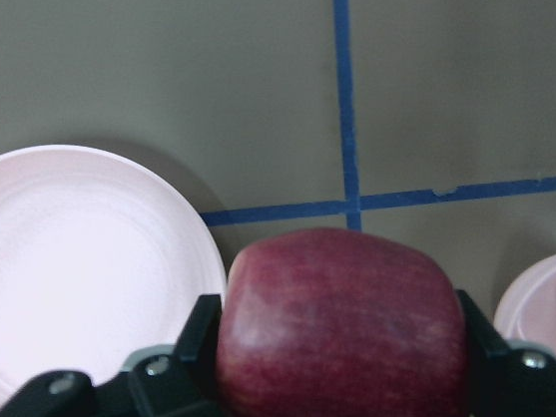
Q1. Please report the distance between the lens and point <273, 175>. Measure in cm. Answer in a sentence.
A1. Seen from the camera, point <273, 175> lies at a depth of 30.9 cm.

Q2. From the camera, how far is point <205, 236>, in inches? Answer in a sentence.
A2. The depth of point <205, 236> is 11.3 in.

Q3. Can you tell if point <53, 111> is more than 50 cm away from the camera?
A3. Nope

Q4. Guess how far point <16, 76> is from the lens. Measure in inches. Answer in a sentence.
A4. The distance between the lens and point <16, 76> is 11.9 in.

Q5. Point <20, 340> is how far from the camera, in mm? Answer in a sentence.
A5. In camera coordinates, point <20, 340> has a depth of 318 mm.

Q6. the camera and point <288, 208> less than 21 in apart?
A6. Yep

